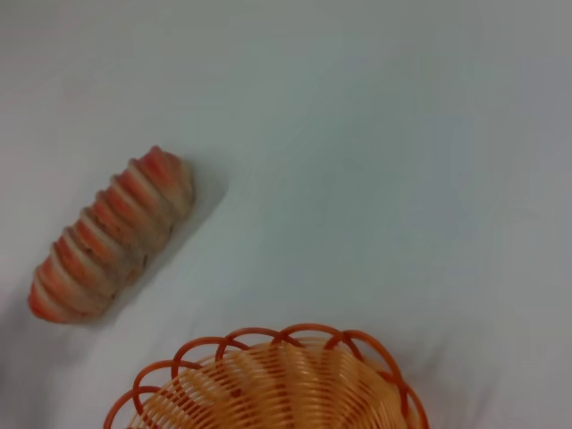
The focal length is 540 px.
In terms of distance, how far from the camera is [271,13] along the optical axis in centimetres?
44.9

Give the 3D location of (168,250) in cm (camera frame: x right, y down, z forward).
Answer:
(-8.8, 2.5, 38.5)

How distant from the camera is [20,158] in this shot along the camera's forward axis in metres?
0.518

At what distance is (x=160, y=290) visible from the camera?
14.74 inches

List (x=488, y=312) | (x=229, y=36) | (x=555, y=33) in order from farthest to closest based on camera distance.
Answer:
(x=229, y=36), (x=555, y=33), (x=488, y=312)

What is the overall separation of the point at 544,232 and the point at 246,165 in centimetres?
20.1

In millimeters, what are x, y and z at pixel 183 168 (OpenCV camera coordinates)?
(-77, -33, 383)

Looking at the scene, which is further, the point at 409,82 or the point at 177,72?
the point at 177,72

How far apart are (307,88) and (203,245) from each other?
5.34 inches

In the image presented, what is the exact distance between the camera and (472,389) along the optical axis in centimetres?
26.4

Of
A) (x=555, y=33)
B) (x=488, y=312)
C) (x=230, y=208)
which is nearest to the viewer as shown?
(x=488, y=312)

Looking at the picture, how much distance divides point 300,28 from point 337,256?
200 mm

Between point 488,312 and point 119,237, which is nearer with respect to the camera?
point 488,312

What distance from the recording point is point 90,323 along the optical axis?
0.390 metres

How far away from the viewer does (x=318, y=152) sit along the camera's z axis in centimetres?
36.5

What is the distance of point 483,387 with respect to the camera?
0.861 ft

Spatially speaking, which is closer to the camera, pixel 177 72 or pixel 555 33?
pixel 555 33

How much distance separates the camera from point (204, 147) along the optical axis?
1.366 ft

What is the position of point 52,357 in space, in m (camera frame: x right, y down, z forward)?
(-0.172, 0.101, 0.391)

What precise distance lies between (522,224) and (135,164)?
0.830 ft

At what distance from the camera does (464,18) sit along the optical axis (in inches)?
14.14

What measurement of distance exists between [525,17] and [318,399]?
261 millimetres

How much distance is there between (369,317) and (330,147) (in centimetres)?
12.1
